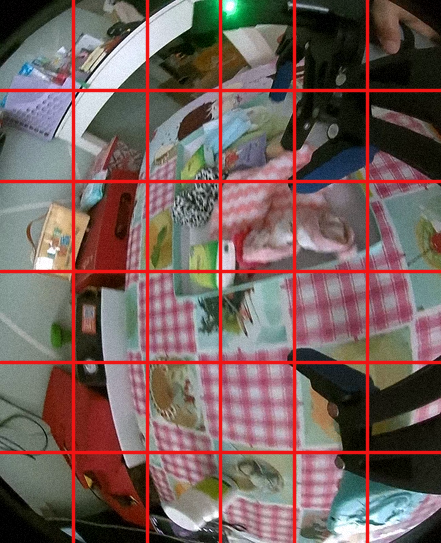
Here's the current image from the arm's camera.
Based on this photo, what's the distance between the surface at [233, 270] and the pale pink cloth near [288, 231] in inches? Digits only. 2.8
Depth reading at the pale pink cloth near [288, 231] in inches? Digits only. 6.5
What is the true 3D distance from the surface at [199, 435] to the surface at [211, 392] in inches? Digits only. 3.2
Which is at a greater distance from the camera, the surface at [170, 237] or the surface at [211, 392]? surface at [170, 237]
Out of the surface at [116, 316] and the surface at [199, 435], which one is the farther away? surface at [116, 316]
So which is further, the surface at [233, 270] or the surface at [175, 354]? surface at [175, 354]
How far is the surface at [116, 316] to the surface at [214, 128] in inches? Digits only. 15.5
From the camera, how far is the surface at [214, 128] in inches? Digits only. 11.1
